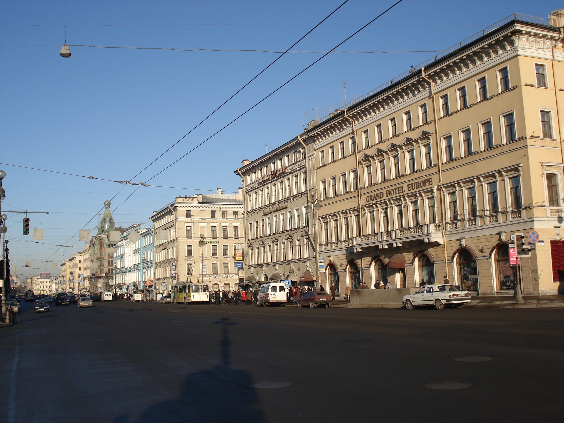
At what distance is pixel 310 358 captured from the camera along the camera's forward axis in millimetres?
12281

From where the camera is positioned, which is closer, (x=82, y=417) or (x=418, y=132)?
(x=82, y=417)

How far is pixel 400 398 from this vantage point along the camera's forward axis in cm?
766

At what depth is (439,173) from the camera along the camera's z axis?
1596 inches

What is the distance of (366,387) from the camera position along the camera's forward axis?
8555 mm

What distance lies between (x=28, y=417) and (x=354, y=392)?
4.71 meters

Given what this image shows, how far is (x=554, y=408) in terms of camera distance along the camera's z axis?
6645 mm

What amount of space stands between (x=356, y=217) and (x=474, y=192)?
50.2ft

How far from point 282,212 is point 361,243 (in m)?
17.8

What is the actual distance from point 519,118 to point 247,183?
45.5 metres

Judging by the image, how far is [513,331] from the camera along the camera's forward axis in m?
14.8

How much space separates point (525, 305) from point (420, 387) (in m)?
22.5

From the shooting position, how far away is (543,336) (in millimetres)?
13219

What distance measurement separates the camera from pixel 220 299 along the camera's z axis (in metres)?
68.2

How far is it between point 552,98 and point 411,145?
11.3 metres

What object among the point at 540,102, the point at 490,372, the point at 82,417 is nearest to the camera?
the point at 82,417

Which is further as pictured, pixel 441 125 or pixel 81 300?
pixel 81 300

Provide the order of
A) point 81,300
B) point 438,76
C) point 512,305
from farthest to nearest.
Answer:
point 81,300 → point 438,76 → point 512,305

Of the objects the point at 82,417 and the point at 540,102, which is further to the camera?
the point at 540,102

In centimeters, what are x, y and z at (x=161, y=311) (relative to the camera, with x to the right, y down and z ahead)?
(-1041, 860, 4703)

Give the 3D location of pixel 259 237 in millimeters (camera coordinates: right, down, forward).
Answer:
(-3006, 3400, 71438)

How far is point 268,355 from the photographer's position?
13211mm

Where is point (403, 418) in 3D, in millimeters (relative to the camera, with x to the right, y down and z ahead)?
(1473, 2510, 6609)
